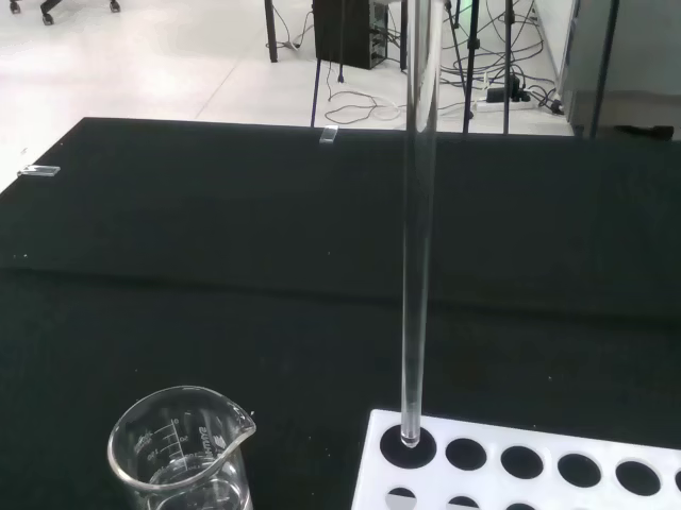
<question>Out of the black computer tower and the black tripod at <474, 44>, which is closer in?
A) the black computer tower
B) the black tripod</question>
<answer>B</answer>
